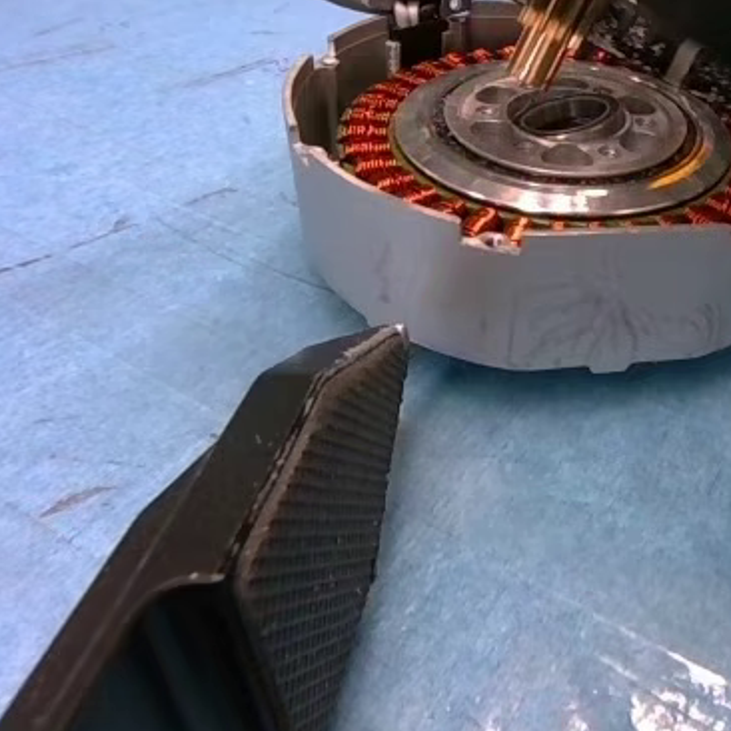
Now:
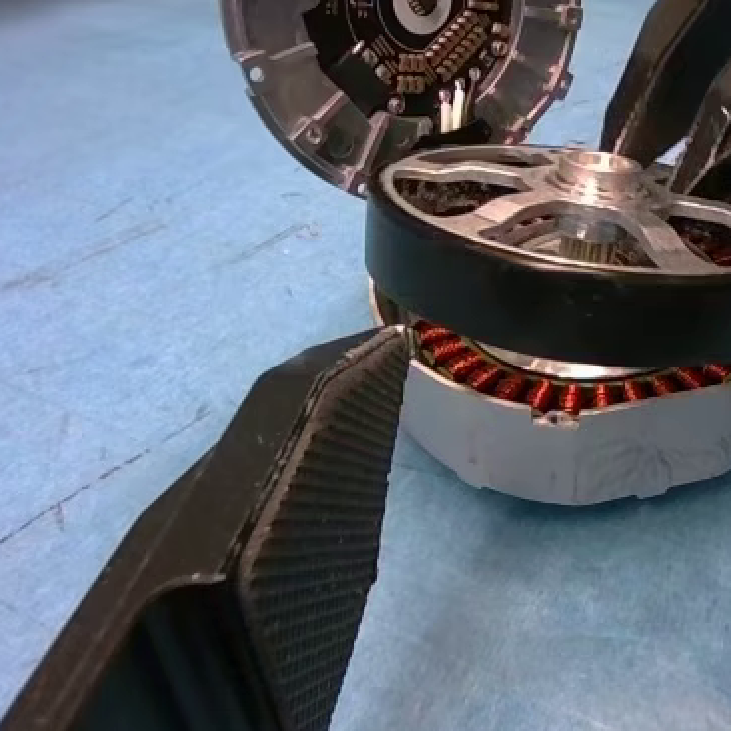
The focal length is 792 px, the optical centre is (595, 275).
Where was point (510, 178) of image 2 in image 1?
moved
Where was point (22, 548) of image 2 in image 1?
out of view
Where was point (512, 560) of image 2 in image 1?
[473, 407]
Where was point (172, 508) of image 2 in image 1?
on the gripper
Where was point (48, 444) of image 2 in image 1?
out of view
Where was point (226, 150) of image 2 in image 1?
out of view
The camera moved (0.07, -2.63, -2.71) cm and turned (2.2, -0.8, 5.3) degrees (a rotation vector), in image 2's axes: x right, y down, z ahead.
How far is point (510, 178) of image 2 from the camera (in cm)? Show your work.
Same point in image 1: it moved, so can't triangulate
Depth by eye ≈ 14.8 cm
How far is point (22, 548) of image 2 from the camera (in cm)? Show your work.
Same point in image 1: out of view, so can't triangulate
Depth by eye ≈ 14.4 cm
